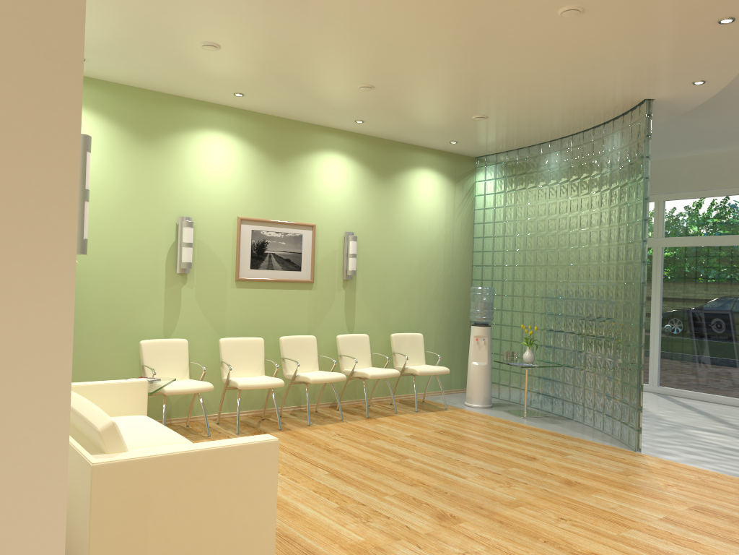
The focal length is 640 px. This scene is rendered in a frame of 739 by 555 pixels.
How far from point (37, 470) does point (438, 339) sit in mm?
6986

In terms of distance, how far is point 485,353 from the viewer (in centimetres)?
802

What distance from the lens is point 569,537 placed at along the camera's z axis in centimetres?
393

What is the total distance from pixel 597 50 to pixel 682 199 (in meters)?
5.39

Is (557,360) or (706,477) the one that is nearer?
(706,477)

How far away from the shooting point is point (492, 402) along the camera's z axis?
329 inches

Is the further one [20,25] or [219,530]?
[219,530]

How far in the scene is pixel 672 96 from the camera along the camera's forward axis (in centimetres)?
598

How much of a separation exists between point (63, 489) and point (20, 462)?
0.57ft

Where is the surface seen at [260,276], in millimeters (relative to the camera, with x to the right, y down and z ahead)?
(-1218, -12, 7131)

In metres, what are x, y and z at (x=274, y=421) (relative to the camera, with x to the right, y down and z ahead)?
(-1.01, 1.53, 6.81)

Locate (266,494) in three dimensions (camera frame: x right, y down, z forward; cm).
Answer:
(-50, 105, 309)

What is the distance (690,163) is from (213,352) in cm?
717

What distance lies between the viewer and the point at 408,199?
331 inches

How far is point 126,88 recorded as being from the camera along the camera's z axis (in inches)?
245

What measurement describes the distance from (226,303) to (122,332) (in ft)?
3.65

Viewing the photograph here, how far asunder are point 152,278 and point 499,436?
3.84 metres

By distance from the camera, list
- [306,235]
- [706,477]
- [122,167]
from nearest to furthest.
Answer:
[706,477], [122,167], [306,235]

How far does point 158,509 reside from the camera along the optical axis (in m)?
2.78

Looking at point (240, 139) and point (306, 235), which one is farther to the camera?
point (306, 235)

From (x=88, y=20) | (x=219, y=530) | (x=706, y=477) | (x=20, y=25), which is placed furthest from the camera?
(x=706, y=477)

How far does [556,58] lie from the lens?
5110 millimetres

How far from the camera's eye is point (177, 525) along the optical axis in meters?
2.83
